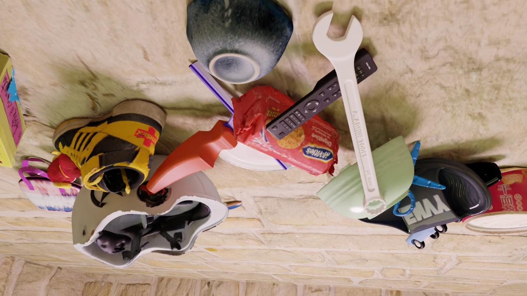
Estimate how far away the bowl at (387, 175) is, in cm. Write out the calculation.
Opposite edges: (325, 203), (409, 151)
Actual span parallel to the image plane ≈ 14.5 cm
Apparent span = √((409 - 325)² + (203 - 151)²) = 99 px
Focal length ≈ 380 px
Distance = focal length × actual span / apparent span = 380 × 14.5 / 99 = 55.7 cm
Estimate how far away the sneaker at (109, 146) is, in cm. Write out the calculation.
Opposite edges: (52, 136), (159, 136)
Actual span parallel to the image plane ≈ 16.3 cm
Apparent span = 159 - 52 = 107 px
Distance = focal length × actual span / apparent span = 380 × 16.3 / 107 = 57.9 cm
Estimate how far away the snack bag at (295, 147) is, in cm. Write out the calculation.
Opposite edges: (231, 100), (338, 148)
Actual span parallel to the image plane ≈ 15.6 cm
Apparent span = √((338 - 231)² + (148 - 100)²) = 117 px
Distance = focal length × actual span / apparent span = 380 × 15.6 / 117 = 50.7 cm
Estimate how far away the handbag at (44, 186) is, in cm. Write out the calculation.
Opposite edges: (19, 169), (72, 209)
Actual span parallel to the image plane ≈ 14.7 cm
Apparent span = √((72 - 19)² + (209 - 169)²) = 66 px
Distance = focal length × actual span / apparent span = 380 × 14.7 / 66 = 84.6 cm
